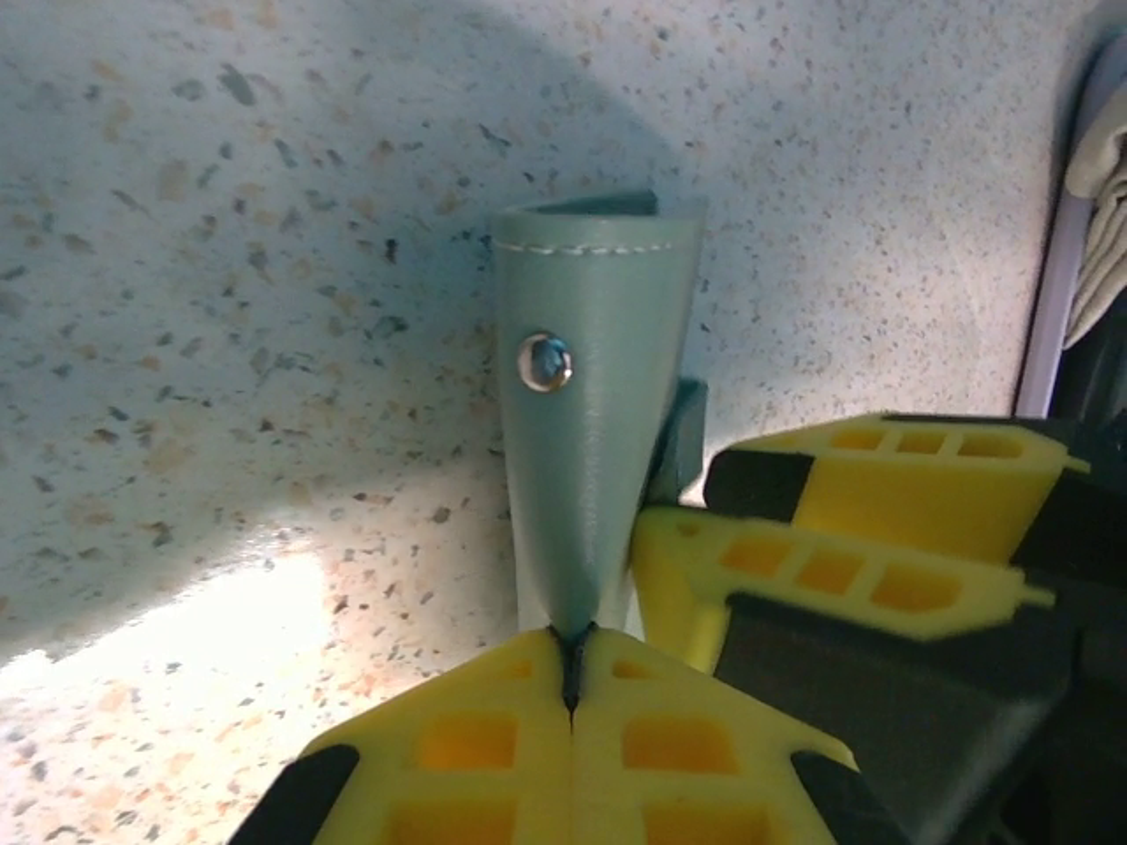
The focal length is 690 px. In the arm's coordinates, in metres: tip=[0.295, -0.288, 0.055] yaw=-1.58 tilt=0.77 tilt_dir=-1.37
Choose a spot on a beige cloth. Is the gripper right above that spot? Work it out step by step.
Beige cloth: pixel (1097, 168)
Going straight down, the gripper lands at: (408, 556)
Error right in the image ~ 0.310 m
Error up in the image ~ 0.071 m
Image right, in the arm's axes = (cos(yaw), sin(yaw)) = (cos(-1.58), sin(-1.58)) = (-0.009, -1.000)
Image up, in the arm's axes = (-sin(yaw), cos(yaw)) = (1.000, -0.009)
Move = error right * image right + error up * image up = 0.310 * (-0.009, -1.000) + 0.071 * (1.000, -0.009) = (0.068, -0.311) m
New position = tip + move = (0.295, -0.288) + (0.068, -0.311) = (0.363, -0.599) m
Length of the move = sqrt(0.068**2 + (-0.311)**2) = 0.318 m
Lined up (within 0.02 m)? 0.318 >= 0.02, so no
